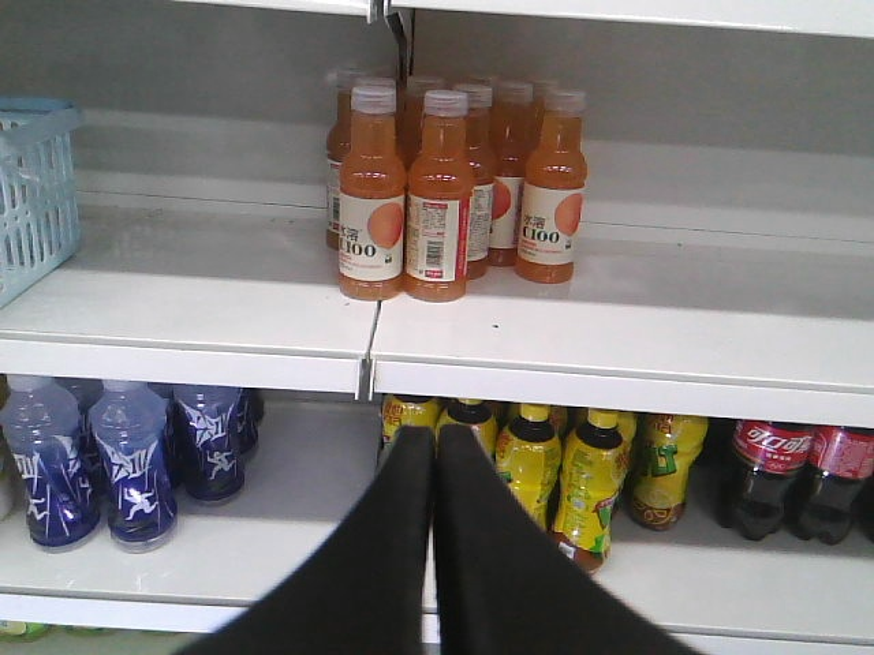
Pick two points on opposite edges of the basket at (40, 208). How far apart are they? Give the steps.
Actual size ~ 18.1 cm
Endpoints: (40, 98), (40, 277)
Size in pixels = 277 - 98 = 179 px
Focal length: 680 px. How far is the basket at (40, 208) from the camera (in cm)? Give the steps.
Depth = focal length * actual size / size in pixels = 680 * 18.1 / 179 = 68.8 cm
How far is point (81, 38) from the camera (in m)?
0.782
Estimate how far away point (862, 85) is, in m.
0.781
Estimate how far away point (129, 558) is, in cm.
73.1
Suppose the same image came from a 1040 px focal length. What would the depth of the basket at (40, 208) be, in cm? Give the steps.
Depth = focal length * actual size / size in pixels = 1040 * 18.1 / 179 = 105.2 cm
